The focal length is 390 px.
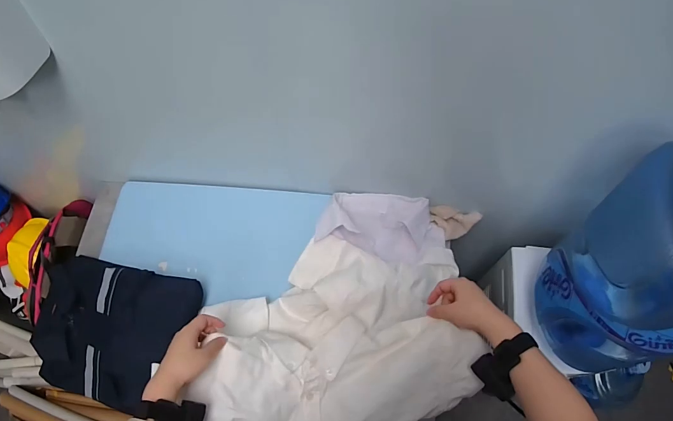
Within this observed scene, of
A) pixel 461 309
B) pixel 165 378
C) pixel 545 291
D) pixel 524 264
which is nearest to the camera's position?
pixel 165 378

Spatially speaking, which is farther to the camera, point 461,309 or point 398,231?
point 398,231

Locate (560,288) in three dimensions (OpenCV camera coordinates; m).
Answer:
(0.347, 0.112, 0.522)

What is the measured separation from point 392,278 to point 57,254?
32.37 inches

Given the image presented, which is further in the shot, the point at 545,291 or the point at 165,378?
the point at 545,291

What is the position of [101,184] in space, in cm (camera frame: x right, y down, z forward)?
(-58.6, -7.7, 85.6)

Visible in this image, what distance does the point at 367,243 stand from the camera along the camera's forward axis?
2.275ft

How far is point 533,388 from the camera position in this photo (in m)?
0.369

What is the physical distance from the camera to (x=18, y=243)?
88.1 cm

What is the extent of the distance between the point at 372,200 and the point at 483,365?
39.1 cm

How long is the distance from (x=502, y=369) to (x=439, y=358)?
10.4 centimetres

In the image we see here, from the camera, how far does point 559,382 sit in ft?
1.158

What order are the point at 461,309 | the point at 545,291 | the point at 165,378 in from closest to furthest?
the point at 165,378 → the point at 461,309 → the point at 545,291

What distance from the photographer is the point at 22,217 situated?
41.74 inches

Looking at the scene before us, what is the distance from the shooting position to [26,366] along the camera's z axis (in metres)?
1.232

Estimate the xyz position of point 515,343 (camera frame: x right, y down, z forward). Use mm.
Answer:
(227, 161, 431)

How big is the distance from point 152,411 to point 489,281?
77.8 cm

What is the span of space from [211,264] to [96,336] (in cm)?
27.3

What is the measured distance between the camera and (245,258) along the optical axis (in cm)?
73.5

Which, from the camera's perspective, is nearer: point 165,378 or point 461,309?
point 165,378

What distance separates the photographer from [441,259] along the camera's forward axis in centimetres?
69.7

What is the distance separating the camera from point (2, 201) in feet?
3.155

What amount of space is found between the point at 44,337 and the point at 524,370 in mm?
877
